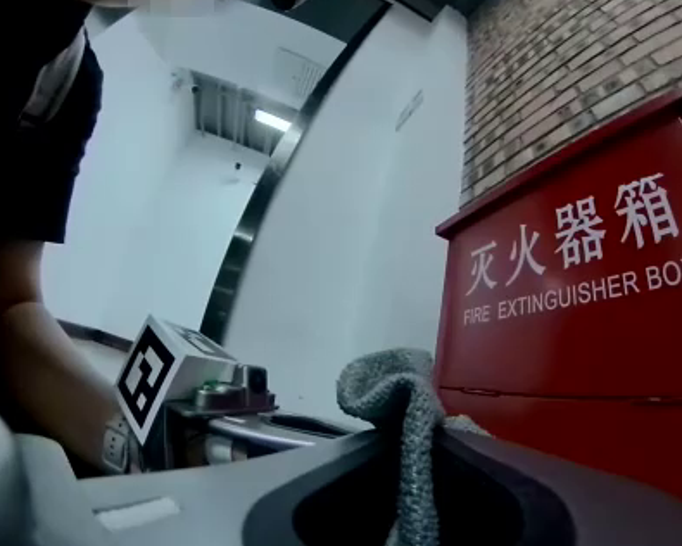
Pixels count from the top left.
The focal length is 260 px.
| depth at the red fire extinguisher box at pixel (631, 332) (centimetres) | 10.1 |
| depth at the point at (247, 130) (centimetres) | 335.7 |
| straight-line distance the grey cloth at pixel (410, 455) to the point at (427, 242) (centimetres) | 63.1 |
